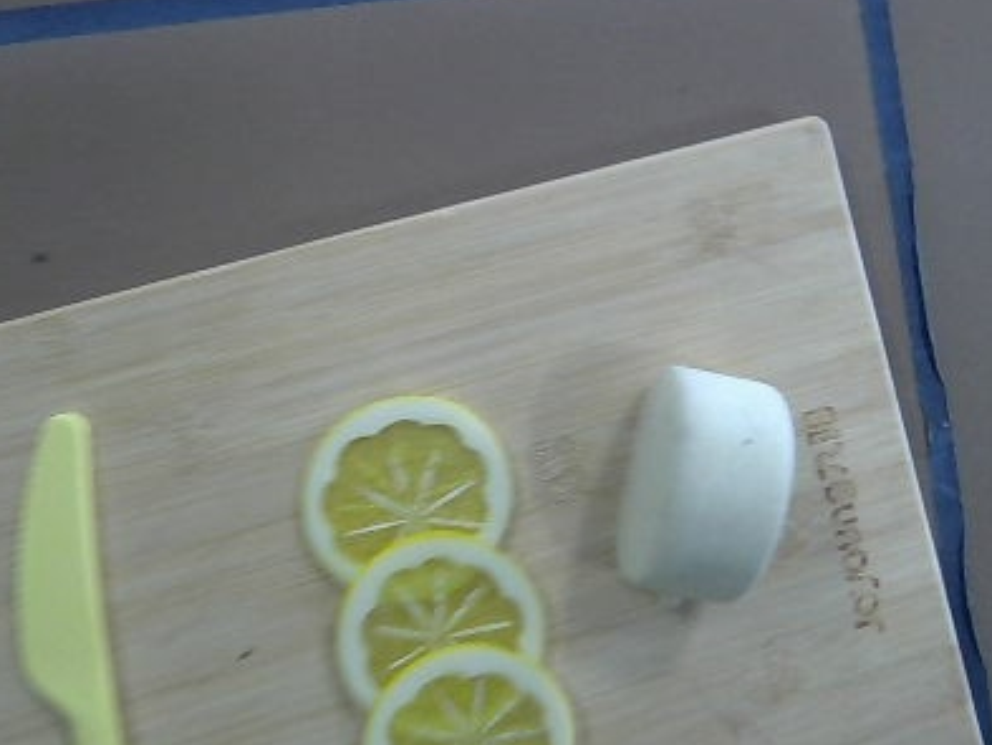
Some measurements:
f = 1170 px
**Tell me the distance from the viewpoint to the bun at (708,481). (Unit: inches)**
Roughly 12.1 in

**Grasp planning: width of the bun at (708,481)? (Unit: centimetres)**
Roughly 4.7 cm

